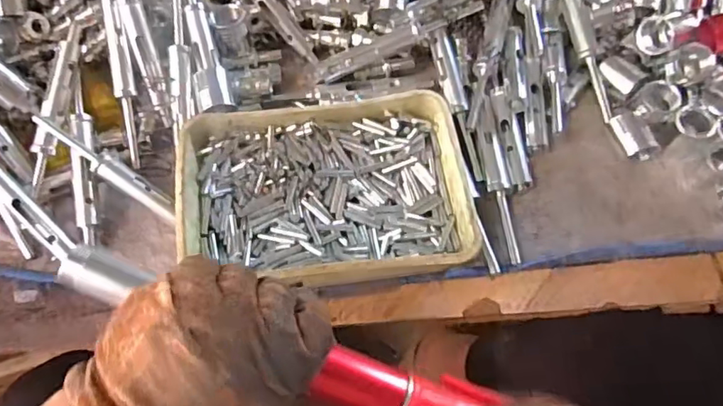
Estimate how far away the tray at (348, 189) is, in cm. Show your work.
Endpoints: (174, 213), (471, 181)
True span: about 21.8 cm
Span in the image = sqrt((471 - 174)^2 + (213 - 181)^2) = 299 px
Focal length: about 560 px
Depth = focal length * true span / span in the image = 560 * 21.8 / 299 = 40.8 cm
